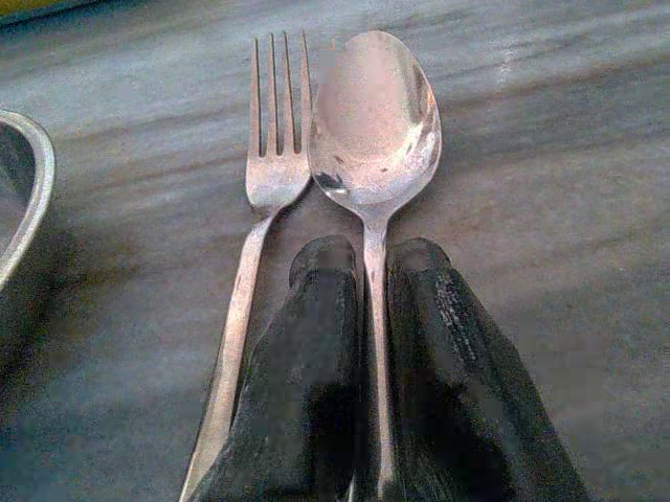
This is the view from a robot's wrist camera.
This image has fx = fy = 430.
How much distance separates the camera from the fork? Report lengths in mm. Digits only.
131
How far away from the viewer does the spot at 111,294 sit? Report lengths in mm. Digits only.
108
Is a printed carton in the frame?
no
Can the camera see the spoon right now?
yes
